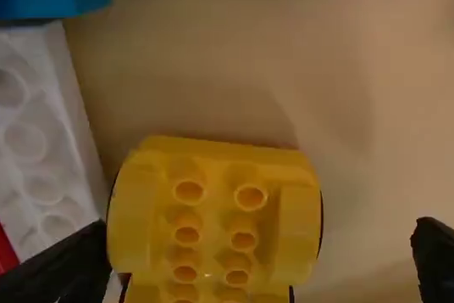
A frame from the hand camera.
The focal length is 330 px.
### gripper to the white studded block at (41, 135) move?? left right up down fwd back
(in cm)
6.3 cm to the left, 2.7 cm up and 1.2 cm forward.

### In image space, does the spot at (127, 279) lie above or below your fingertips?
Below.

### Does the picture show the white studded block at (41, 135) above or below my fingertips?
Above.

